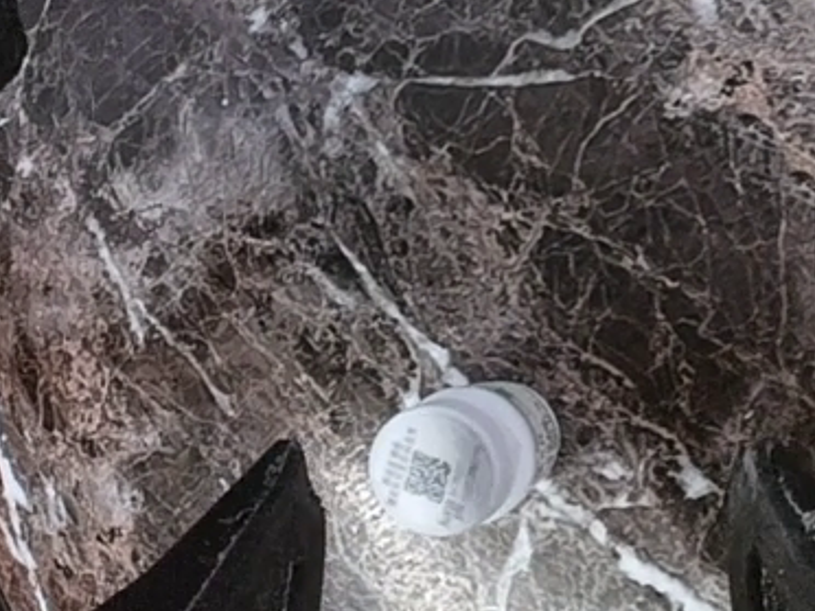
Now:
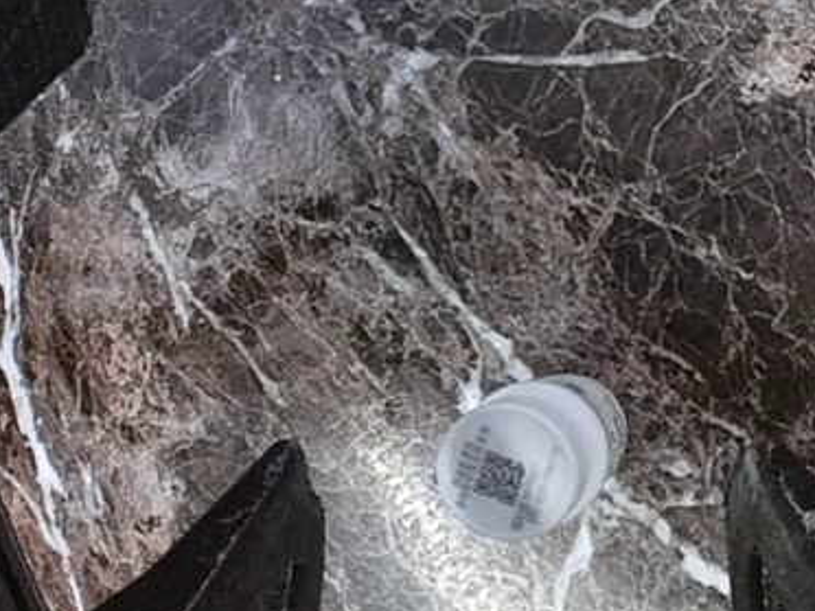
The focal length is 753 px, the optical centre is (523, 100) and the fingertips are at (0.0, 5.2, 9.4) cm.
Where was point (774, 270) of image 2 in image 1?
[699, 278]
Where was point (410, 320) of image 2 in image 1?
[352, 332]
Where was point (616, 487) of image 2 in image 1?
[552, 489]
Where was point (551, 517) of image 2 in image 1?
[475, 515]
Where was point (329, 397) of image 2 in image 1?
[277, 407]
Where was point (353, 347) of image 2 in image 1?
[299, 359]
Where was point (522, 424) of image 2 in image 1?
[448, 425]
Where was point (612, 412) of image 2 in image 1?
[542, 417]
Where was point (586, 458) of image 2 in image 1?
[509, 458]
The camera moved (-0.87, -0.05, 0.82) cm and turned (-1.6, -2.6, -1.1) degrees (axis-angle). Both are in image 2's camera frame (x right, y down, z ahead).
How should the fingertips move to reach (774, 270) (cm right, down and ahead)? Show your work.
Same point in image 1: (699, 278)
Lens distortion: too large to triangulate
Depth by eye ≈ 16.4 cm
Right of the camera ≈ 5.8 cm
Down from the camera ≈ 3.9 cm
From the fingertips = (right, down, depth) − fingertips = (5.8, 3.9, 16.4) − (0.0, 5.2, 9.4) = (5.8, -1.3, 7.0) cm
Between the fingers? no
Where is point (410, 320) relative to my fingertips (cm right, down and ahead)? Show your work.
Same point in image 1: (352, 332)
Lens distortion: too large to triangulate
Depth by eye ≈ 18.0 cm
Right of the camera ≈ -2.8 cm
Down from the camera ≈ 5.5 cm
From the fingertips = (right, down, depth) − fingertips = (-2.8, 5.5, 18.0) − (0.0, 5.2, 9.4) = (-2.8, 0.3, 8.6) cm
Between the fingers? no
